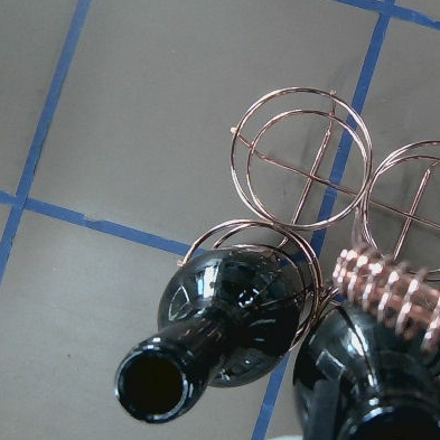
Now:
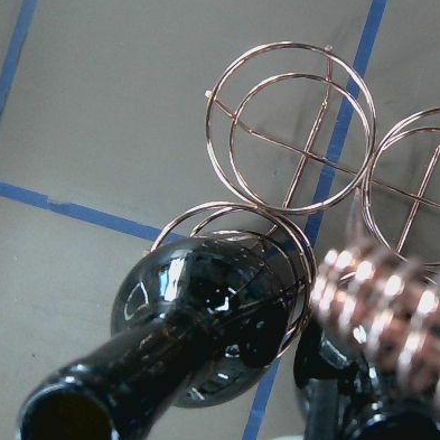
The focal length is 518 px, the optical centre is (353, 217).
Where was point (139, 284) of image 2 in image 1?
[181, 287]
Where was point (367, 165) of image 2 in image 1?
[365, 188]
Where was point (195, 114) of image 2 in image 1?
[214, 144]
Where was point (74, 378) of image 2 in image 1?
[154, 346]
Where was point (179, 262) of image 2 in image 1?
[212, 269]
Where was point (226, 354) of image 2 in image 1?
[252, 342]
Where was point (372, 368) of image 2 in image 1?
moved
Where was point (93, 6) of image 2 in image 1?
[126, 48]
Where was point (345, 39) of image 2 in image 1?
[345, 78]
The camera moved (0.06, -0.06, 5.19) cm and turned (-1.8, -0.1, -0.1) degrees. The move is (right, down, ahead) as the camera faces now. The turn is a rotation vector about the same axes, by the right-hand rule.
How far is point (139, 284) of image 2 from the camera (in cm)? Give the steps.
In image 1: (181, 287)
Lens distortion: small
Corrected for the turn = (181, 287) rotated by (1.8, 0.1, 0.1) degrees = (183, 270)
Shift in x = 183 - 139 = 44 px
Pixels from centre = 183 - 353 = -170 px
Depth = (focal length × move right - pixels from centre × move ahead) / shift = (518 × 0.06 - (-170) × 5.19) / 44 = (31.08 - (-882.3)) / 44 = 913.38 / 44 = 20.8 cm
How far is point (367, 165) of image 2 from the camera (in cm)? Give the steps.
In image 1: (365, 188)
Lens distortion: small
Corrected for the turn = (365, 188) rotated by (1.8, 0.1, 0.1) degrees = (366, 172)
Shift in y = 172 - 165 = 7 px, too small to triangulate
Depth by eye ≈ 28.7 cm
